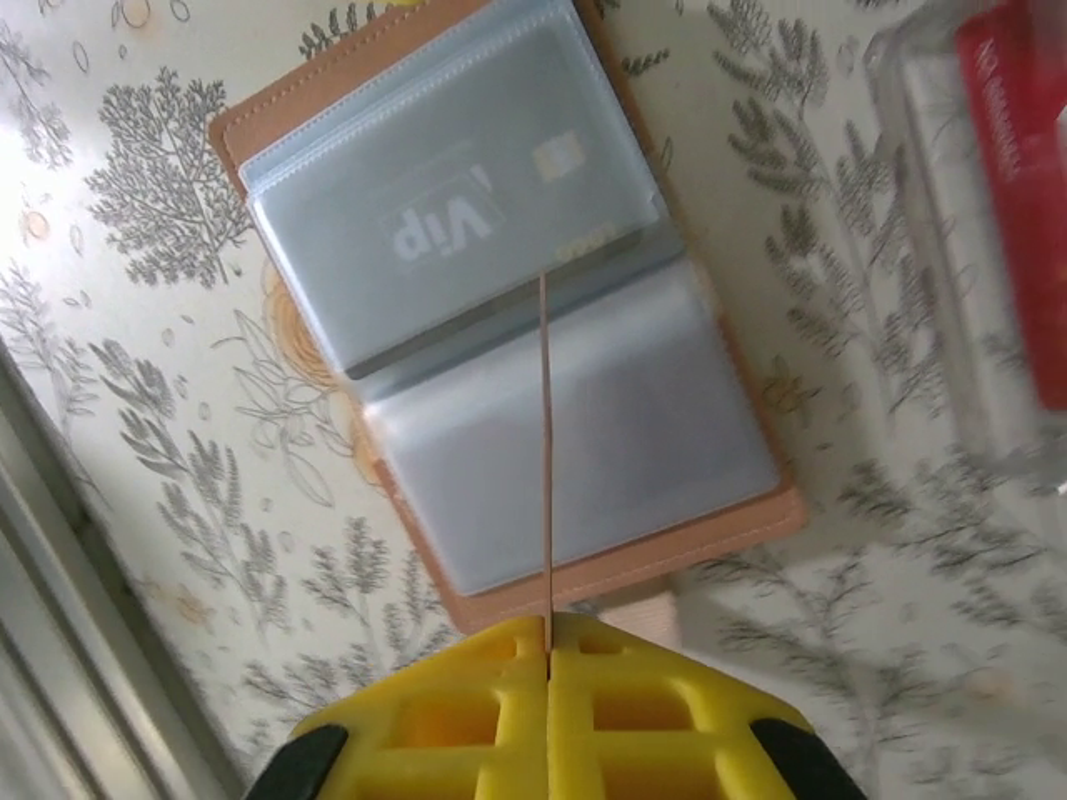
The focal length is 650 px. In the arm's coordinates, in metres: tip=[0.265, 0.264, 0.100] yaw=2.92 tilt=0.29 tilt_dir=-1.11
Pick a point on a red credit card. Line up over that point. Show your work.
Red credit card: pixel (1017, 87)
Spot straight below the gripper: (598, 474)
Gap right in the image ≈ 0.087 m
Gap up in the image ≈ 0.089 m
Image right, in the arm's axes = (cos(yaw), sin(yaw)) = (cos(2.92), sin(2.92)) = (-0.976, 0.220)
Image up, in the arm's axes = (-sin(yaw), cos(yaw)) = (-0.220, -0.976)
Move = gap right × image right + gap up × image up = 0.087 × (-0.976, 0.220) + 0.089 × (-0.220, -0.976) = (-0.104, -0.068) m
Target = tip + move = (0.265, 0.264) + (-0.104, -0.068) = (0.161, 0.196) m
Distance to move = √((-0.104)² + (-0.068)²) = 0.124 m
Lined up before moving (within 0.02 m)? 0.124 ≥ 0.02, so no
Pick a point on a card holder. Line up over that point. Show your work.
Card holder: pixel (454, 157)
Spot straight below the gripper: (598, 474)
Gap right in the image ≈ -0.035 m
Gap up in the image ≈ 0.079 m
Image right, in the arm's axes = (cos(yaw), sin(yaw)) = (cos(2.92), sin(2.92)) = (-0.976, 0.220)
Image up, in the arm's axes = (-sin(yaw), cos(yaw)) = (-0.220, -0.976)
Move = gap right × image right + gap up × image up = -0.035 × (-0.976, 0.220) + 0.079 × (-0.220, -0.976) = (0.017, -0.085) m
Target = tip + move = (0.265, 0.264) + (0.017, -0.085) = (0.282, 0.179) m
Distance to move = √(0.017² + (-0.085)²) = 0.087 m
Lined up before moving (within 0.02 m)? 0.087 ≥ 0.02, so no
